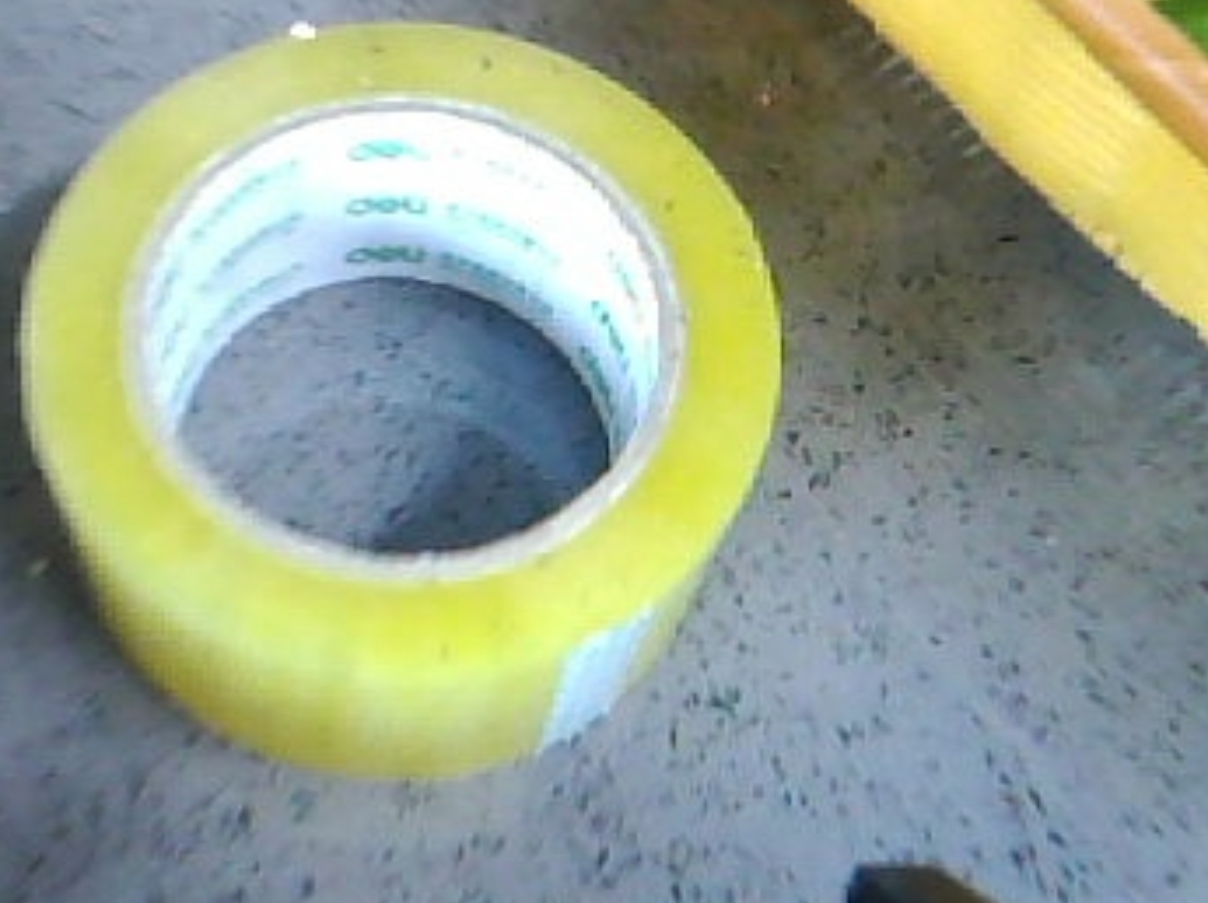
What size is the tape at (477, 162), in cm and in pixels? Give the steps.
Real size ≈ 12.1 cm
Opposite edges: (213, 726), (549, 53)
Apparent size = √((549 − 213)² + (726 − 53)²) = 752 px
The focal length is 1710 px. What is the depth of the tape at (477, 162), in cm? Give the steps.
Depth = focal length × real size ÷ apparent size = 1710 × 12.1 ÷ 752 = 27.5 cm
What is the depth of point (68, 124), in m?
0.330
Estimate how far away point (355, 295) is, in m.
0.316
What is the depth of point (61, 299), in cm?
25.7
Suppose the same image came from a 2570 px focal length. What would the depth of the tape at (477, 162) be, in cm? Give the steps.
Depth = focal length × real size ÷ apparent size = 2570 × 12.1 ÷ 752 = 41.4 cm
